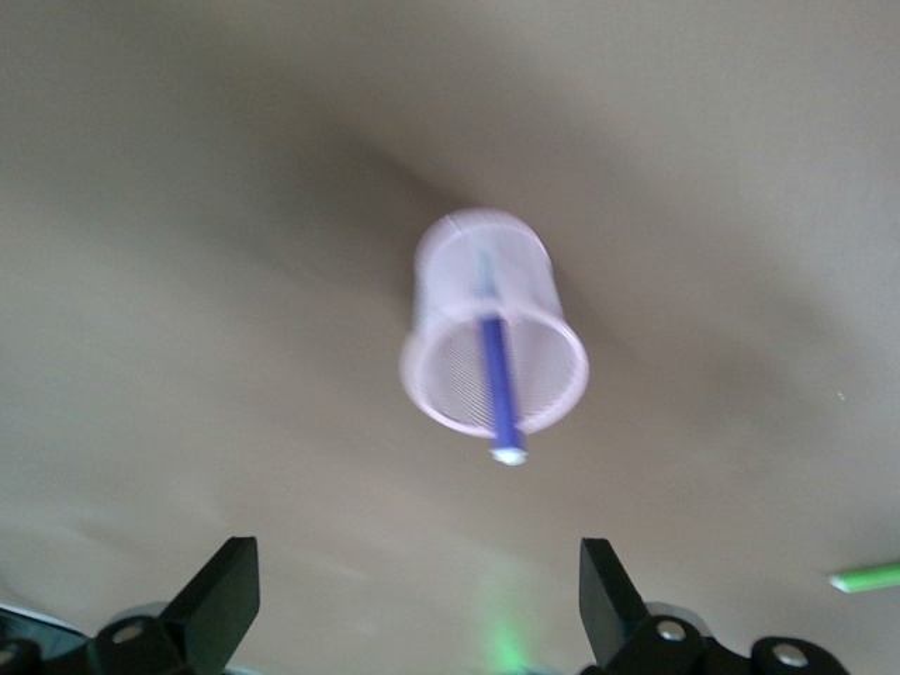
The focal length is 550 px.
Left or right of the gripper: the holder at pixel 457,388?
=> right
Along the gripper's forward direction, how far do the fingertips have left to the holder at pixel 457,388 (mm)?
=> Approx. 154 millimeters.
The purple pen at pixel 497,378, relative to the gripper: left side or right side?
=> The purple pen at pixel 497,378? right.
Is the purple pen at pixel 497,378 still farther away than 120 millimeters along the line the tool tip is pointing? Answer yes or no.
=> yes
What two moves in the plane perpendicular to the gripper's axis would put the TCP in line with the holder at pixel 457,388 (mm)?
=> It's 12 millimeters to the right and 23 millimeters up.
